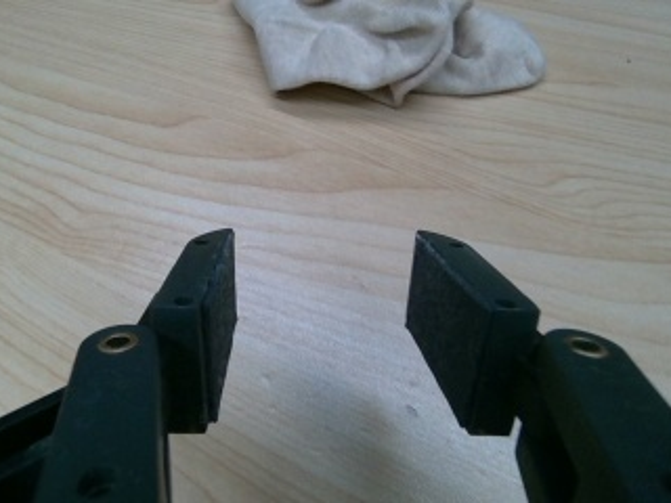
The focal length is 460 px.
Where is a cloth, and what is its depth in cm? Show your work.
Location: (388, 47)
Edges: (261, 53), (542, 53)
Span in pixels = 542 - 261 = 281 px
Actual span ~ 12.9 cm
Distance = focal length * actual span / span in pixels = 460 * 12.9 / 281 = 21.1 cm
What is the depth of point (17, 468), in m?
0.06
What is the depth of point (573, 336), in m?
0.07
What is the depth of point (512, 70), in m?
0.20
